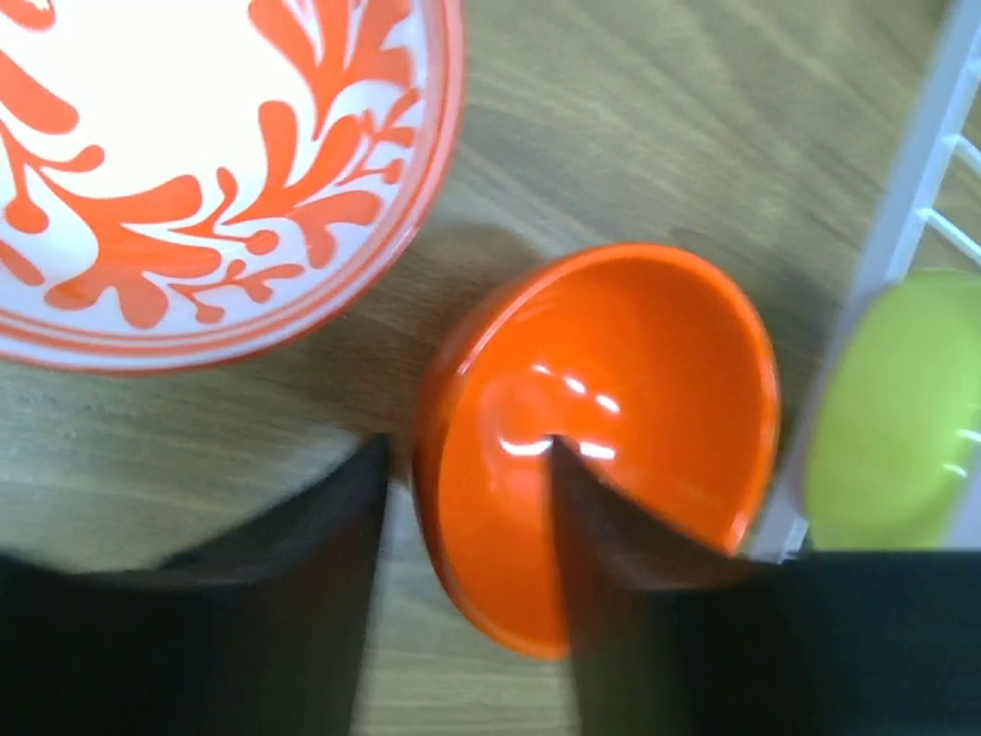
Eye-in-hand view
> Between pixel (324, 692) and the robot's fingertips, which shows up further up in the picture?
the robot's fingertips
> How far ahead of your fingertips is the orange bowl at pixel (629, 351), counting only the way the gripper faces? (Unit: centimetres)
4.1
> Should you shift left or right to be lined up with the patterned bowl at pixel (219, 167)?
left
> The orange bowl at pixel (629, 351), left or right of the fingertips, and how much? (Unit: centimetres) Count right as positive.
+4.7
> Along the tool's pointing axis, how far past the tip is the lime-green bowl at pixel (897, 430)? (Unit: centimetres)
1.6
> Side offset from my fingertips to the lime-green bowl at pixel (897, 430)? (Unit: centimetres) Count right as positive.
+12.2
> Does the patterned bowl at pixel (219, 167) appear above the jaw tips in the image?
yes
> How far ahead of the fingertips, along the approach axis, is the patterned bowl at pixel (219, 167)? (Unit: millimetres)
45
